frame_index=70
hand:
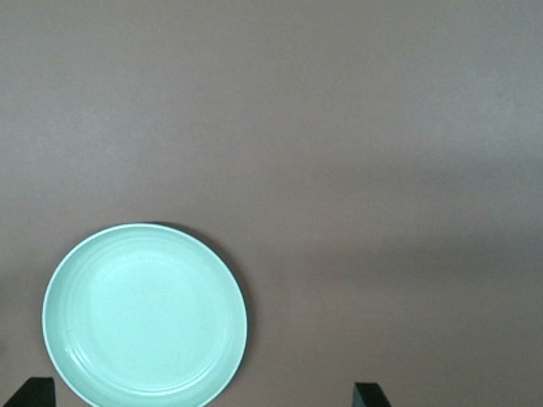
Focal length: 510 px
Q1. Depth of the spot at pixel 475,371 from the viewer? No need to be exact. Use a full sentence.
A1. In this image, the depth of the spot at pixel 475,371 is roughly 52 cm.

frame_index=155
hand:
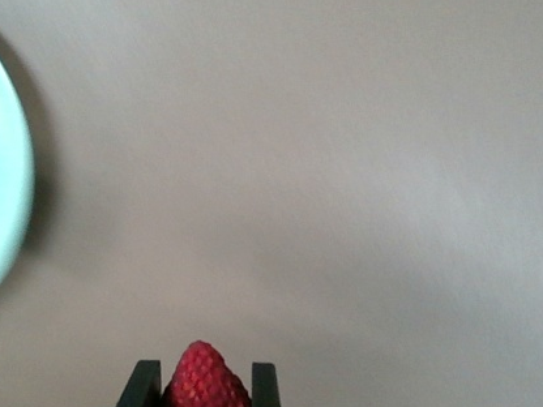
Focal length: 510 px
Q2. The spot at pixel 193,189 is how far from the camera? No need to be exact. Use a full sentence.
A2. The camera's distance to the spot at pixel 193,189 comes out to 28 cm.

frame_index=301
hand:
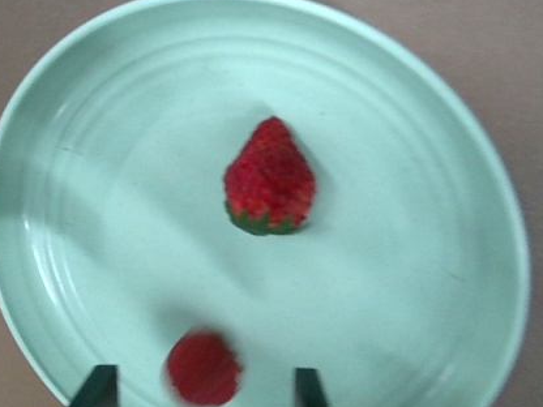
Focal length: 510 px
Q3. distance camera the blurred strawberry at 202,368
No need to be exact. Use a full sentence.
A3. The blurred strawberry at 202,368 lies at roughly 21 cm from the camera.

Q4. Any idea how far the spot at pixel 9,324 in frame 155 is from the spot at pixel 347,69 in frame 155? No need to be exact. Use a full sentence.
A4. The 3D distance between the spot at pixel 9,324 in frame 155 and the spot at pixel 347,69 in frame 155 comes to 24 cm.

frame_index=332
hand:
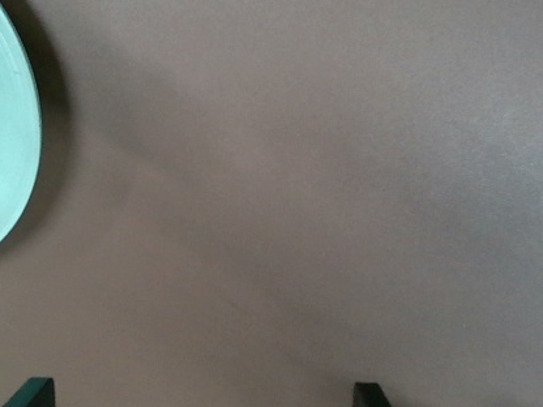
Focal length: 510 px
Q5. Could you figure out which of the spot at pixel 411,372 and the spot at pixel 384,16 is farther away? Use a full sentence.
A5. Comparing how far the spot at pixel 411,372 and the spot at pixel 384,16 are from the camera, the farther is the spot at pixel 411,372.

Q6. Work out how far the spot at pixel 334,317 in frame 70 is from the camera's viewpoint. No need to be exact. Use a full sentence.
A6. The scene depth at the spot at pixel 334,317 in frame 70 is 51 cm.

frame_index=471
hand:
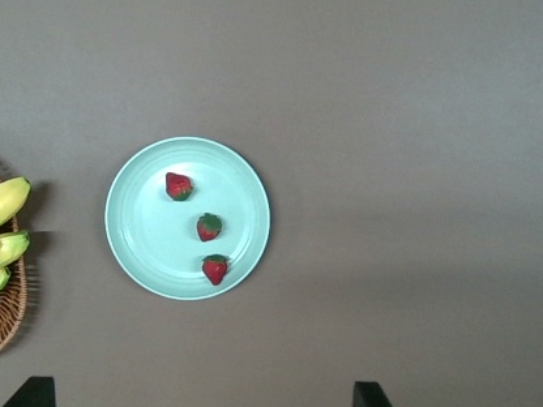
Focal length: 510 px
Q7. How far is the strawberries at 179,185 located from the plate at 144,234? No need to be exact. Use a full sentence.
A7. In the real scene, the strawberries at 179,185 and the plate at 144,234 are separated by 8 cm, point to point.

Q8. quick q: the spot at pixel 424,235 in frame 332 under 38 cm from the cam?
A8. yes

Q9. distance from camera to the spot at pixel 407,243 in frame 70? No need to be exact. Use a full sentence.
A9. The spot at pixel 407,243 in frame 70 sits 50 cm from the camera.

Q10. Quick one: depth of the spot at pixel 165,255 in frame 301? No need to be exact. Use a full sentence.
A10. Measured from the camera, the spot at pixel 165,255 in frame 301 is 21 cm away.

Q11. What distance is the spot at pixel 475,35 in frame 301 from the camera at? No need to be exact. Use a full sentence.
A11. From the lens, the spot at pixel 475,35 in frame 301 is about 16 cm away.

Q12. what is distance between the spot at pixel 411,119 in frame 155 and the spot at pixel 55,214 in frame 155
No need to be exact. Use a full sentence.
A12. Measured in 3D, the distance from the spot at pixel 411,119 in frame 155 to the spot at pixel 55,214 in frame 155 is 20 cm.

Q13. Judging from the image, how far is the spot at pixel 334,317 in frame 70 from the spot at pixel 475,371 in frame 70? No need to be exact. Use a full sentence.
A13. The distance separating the spot at pixel 334,317 in frame 70 and the spot at pixel 475,371 in frame 70 is roughly 15 cm.

